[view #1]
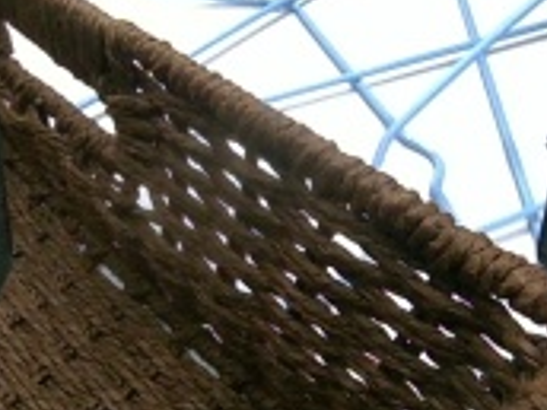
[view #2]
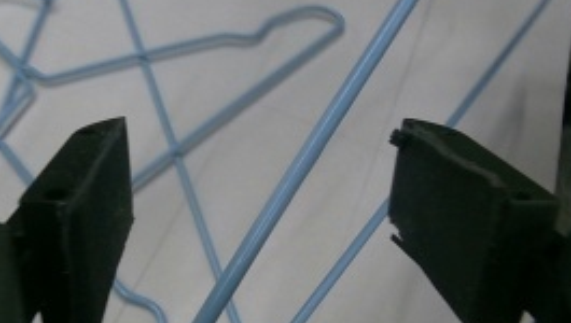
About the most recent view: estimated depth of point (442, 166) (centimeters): 9.6
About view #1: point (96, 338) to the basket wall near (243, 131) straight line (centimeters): 12.0
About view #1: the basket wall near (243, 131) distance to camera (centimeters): 16.6
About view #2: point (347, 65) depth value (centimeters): 34.0
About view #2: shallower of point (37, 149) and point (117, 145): point (117, 145)
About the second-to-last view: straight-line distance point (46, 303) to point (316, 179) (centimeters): 14.7
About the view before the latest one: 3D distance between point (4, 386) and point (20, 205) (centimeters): 8.8
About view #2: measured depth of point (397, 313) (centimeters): 24.6
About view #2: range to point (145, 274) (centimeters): 23.6
